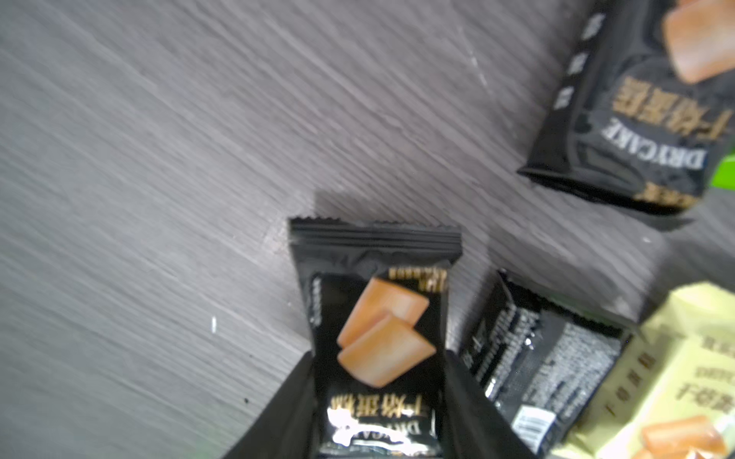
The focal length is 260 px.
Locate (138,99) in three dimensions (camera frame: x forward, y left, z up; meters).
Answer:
(0.079, 0.072, 0.036)

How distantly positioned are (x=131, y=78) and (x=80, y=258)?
6.5cm

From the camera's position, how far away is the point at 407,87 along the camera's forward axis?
7.7 centimetres

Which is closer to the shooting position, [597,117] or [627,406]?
[597,117]

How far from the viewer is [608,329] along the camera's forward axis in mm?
87

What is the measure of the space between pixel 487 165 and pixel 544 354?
0.207ft

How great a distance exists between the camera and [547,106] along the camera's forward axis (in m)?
0.08

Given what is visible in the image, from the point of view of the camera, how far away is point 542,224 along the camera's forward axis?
0.290 ft

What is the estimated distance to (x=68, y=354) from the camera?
10.6 centimetres

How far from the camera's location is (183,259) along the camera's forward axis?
0.308ft

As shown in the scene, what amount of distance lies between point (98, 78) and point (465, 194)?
119 millimetres

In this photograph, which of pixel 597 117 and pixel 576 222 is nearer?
pixel 597 117

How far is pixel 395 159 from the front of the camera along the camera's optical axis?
0.273 ft

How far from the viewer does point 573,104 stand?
6.7cm

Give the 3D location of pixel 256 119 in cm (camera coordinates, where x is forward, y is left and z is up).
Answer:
(8.0, 3.6, 3.1)

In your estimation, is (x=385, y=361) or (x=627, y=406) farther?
(x=627, y=406)

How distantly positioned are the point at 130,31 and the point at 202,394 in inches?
5.02
